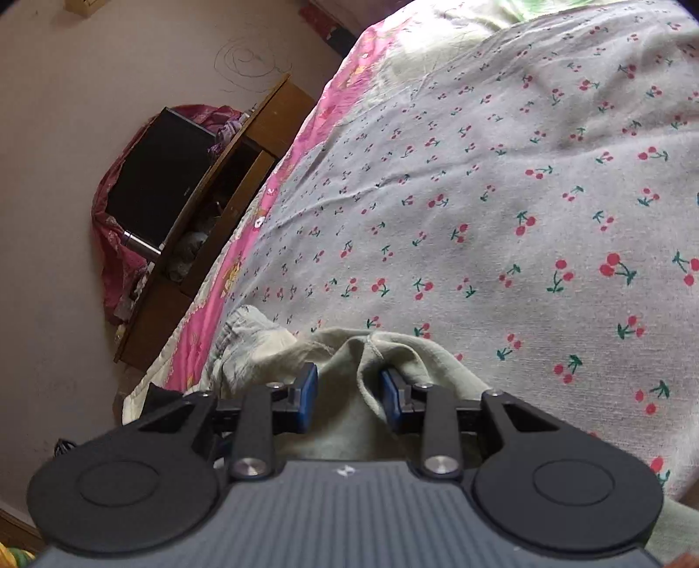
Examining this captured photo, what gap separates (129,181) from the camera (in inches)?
48.13

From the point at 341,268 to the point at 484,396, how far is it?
19.9 centimetres

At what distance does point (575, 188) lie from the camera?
5.47 inches

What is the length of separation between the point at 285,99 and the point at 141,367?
1.235 metres

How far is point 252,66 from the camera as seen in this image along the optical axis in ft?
5.134

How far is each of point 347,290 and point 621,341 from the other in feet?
0.636

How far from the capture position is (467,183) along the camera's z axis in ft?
0.680

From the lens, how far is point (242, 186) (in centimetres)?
115.0

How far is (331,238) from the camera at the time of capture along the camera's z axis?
314 millimetres

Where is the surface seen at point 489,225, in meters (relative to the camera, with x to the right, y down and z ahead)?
(0.086, -0.041, 0.178)

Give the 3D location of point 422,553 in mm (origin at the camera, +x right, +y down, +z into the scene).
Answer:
(11, 38, 36)

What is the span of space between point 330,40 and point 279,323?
7.480ft

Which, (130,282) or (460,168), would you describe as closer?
(460,168)

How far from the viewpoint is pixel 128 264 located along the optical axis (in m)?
1.175

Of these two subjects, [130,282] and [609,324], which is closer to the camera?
[609,324]

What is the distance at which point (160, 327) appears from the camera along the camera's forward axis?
1083mm

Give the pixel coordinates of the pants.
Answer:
[367,362]

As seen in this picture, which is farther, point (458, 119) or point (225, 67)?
point (225, 67)

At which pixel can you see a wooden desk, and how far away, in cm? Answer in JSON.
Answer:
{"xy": [209, 244], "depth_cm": 111.6}
